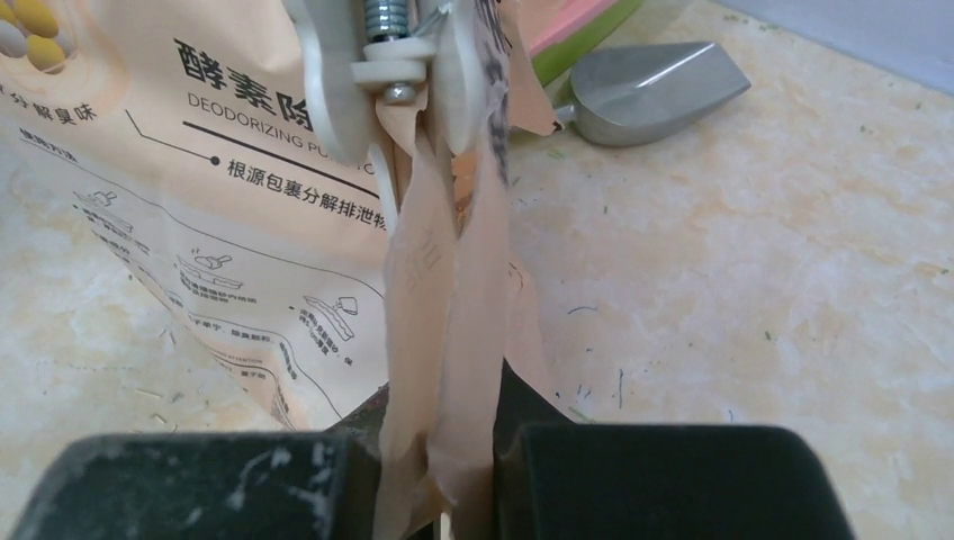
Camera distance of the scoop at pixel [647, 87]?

36.0cm

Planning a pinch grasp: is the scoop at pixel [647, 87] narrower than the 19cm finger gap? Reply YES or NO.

YES

